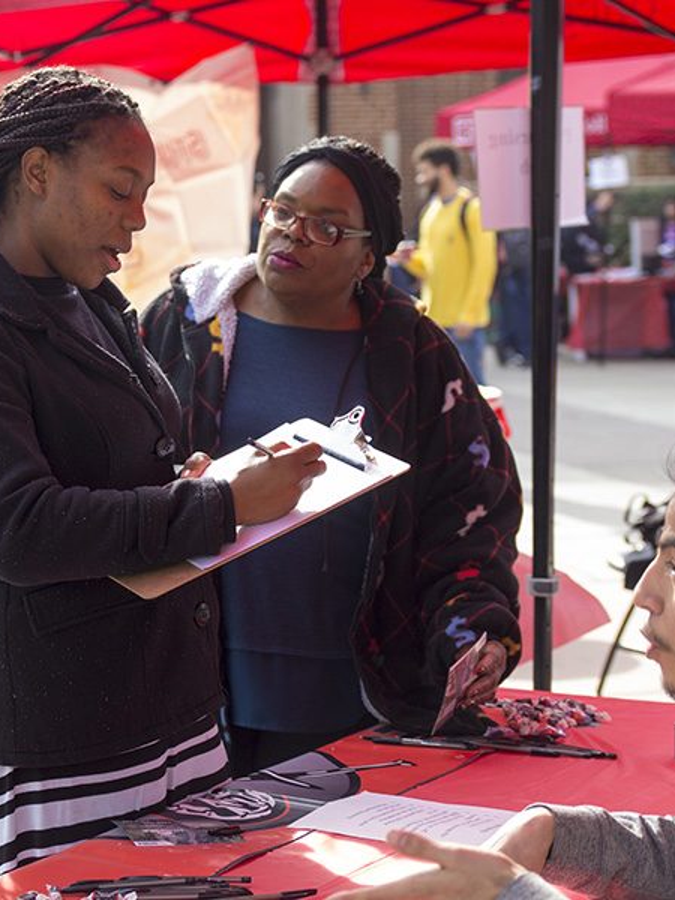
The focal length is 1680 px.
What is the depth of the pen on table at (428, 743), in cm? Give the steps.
Edge pixels: (362, 737), (480, 747)
Actual span ≈ 20.1 cm
Span in pixels = √((480 - 362)² + (747 - 737)²) = 118 px
Distance = focal length · actual span / span in pixels = 1680 · 20.1 / 118 = 286.2 cm
